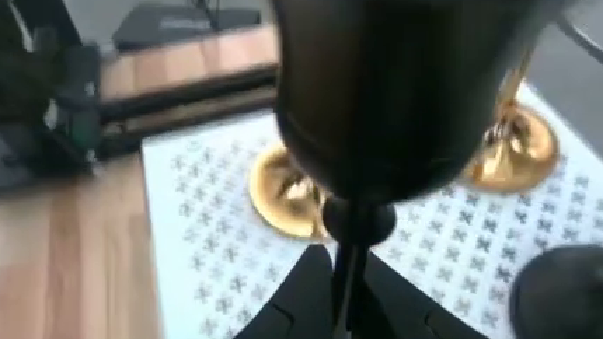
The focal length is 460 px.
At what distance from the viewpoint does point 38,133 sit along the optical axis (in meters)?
0.423

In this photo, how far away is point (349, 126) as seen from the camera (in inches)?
2.57

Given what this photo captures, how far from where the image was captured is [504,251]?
20.2 centimetres

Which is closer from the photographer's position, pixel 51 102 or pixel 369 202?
pixel 369 202

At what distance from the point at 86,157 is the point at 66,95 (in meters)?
0.083

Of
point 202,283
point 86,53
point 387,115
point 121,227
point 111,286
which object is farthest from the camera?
point 86,53

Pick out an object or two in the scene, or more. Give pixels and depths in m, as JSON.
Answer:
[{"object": "black holder", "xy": [408, 62], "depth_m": 0.056}]

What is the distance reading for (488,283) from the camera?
19.3 centimetres

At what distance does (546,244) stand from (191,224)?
16.5 centimetres

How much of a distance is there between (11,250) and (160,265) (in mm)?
275

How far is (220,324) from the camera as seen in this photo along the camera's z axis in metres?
0.187

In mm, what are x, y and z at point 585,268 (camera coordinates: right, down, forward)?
(113, 39, 178)

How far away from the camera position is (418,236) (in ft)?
0.689

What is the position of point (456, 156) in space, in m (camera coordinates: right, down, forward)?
(0.024, -0.002, 0.070)

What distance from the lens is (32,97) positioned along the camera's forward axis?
0.409 meters

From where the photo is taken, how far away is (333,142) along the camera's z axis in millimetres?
69

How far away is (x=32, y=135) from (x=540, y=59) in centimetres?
198.1

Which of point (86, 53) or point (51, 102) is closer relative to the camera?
point (51, 102)
